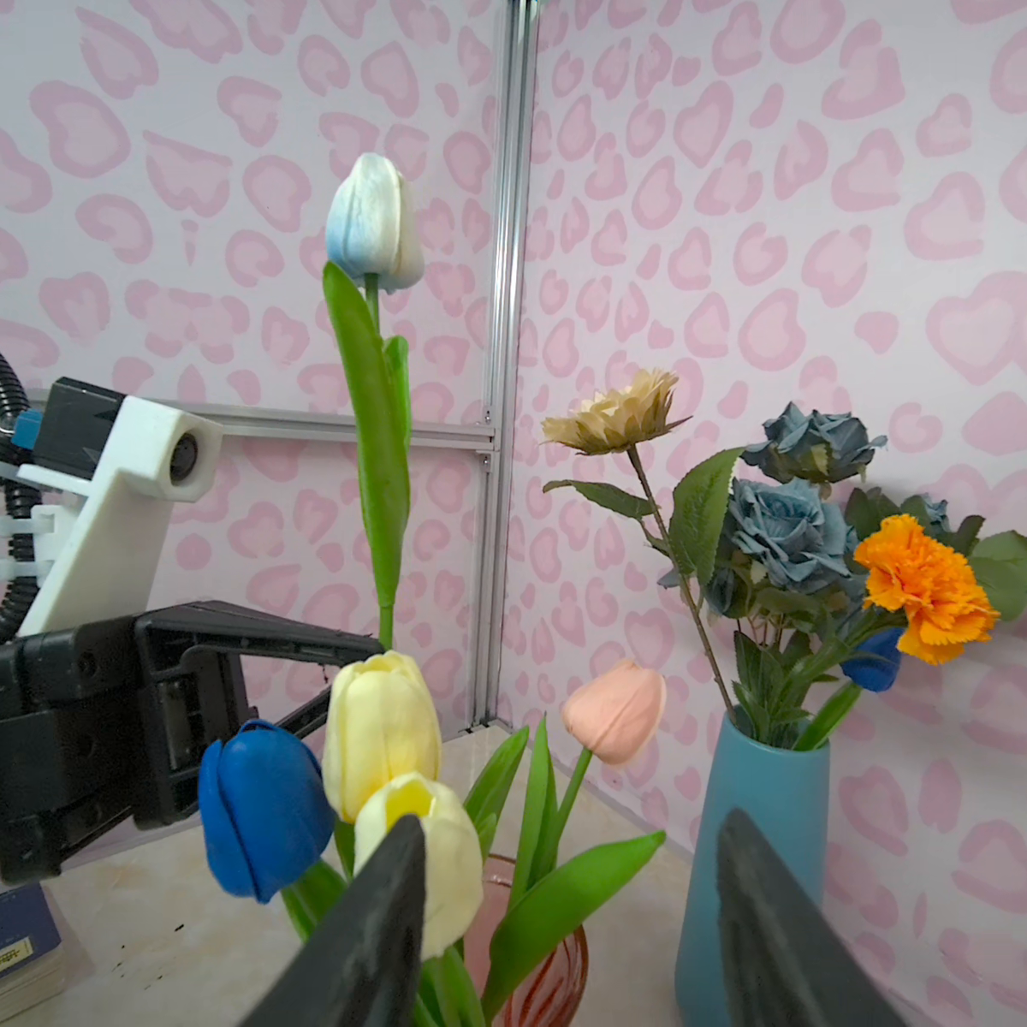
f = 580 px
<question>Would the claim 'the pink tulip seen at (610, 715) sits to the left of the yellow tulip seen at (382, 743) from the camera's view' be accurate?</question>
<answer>no</answer>
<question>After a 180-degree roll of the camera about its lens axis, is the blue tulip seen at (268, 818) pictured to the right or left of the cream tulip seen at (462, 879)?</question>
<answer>right</answer>
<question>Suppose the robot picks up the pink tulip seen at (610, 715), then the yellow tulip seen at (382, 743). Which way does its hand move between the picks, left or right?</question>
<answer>left</answer>
